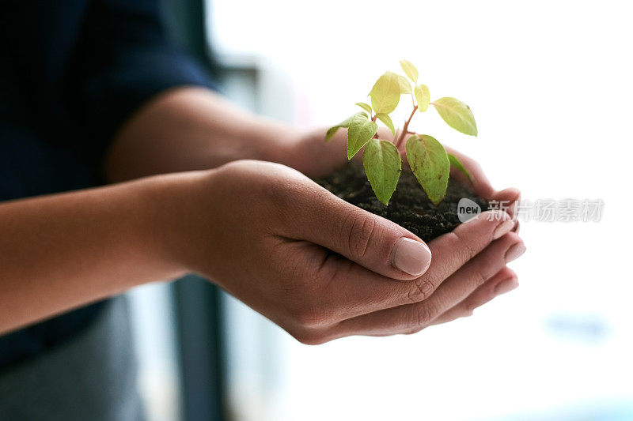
(1) I'd like to know the width of the small sprout located at x=415, y=145. Give it in centimeters. Use a full sentence.
Solution: The real width of the small sprout located at x=415, y=145 is roughly 5.8 centimetres.
